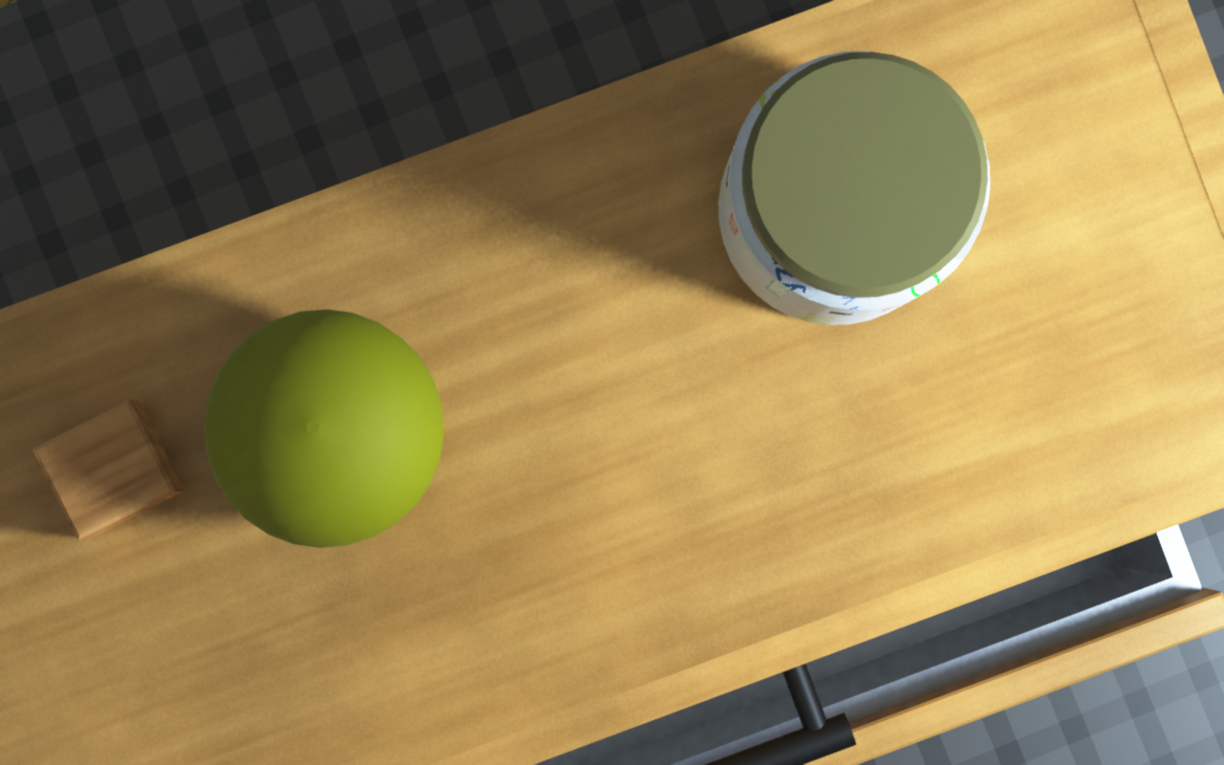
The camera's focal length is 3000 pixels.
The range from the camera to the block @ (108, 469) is 85.2 cm.
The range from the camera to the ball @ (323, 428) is 80.6 cm.
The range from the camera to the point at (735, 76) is 87.5 cm.
